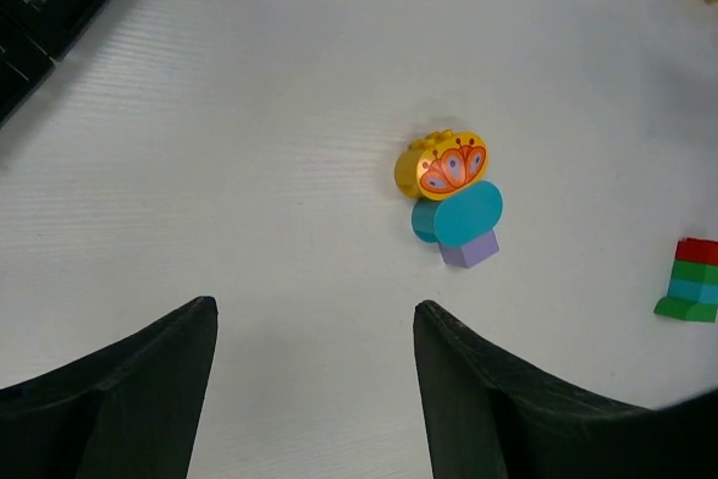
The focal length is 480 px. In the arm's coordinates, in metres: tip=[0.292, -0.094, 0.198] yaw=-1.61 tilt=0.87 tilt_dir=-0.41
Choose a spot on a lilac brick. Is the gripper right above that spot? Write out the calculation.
Lilac brick: pixel (465, 255)
Spot straight below the gripper: (214, 255)
Gap right in the image ≈ 0.177 m
Gap up in the image ≈ -0.004 m
Image right, in the arm's axes = (cos(yaw), sin(yaw)) = (cos(-1.61), sin(-1.61)) = (-0.039, -0.999)
Image up, in the arm's axes = (-sin(yaw), cos(yaw)) = (0.999, -0.039)
Move = gap right × image right + gap up × image up = 0.177 × (-0.039, -0.999) + (-0.004) × (0.999, -0.039) = (-0.011, -0.177) m
Goal = tip + move = (0.292, -0.094) + (-0.011, -0.177) = (0.281, -0.271) m
Distance to move = √((-0.011)² + (-0.177)²) = 0.177 m
Lined up (within 0.02 m)? 0.177 ≥ 0.02, so no
